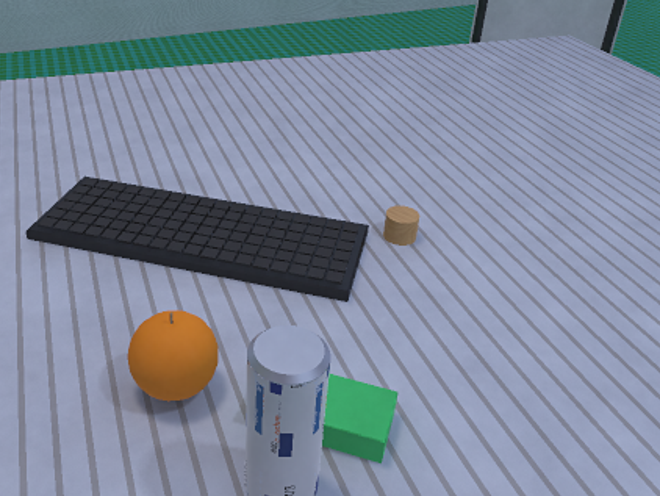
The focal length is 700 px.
Query: Depth of the keyboard located at x=207, y=237 from the viewer (millimetres)?
Result: 746
Query: I'd like the distance from the camera to the cylinder located at x=401, y=226. Answer in millimetres.
Result: 778
Query: please estimate depth for the surface at x=358, y=64
Answer in millimetres.
Result: 1275
Query: Check the photo: how much farther is the surface at x=155, y=329 than the can located at x=285, y=416 (millimetres)?
Result: 107
Query: Is the surface at x=365, y=415 more in the foreground than the surface at x=202, y=216? Yes or no?
Result: Yes.
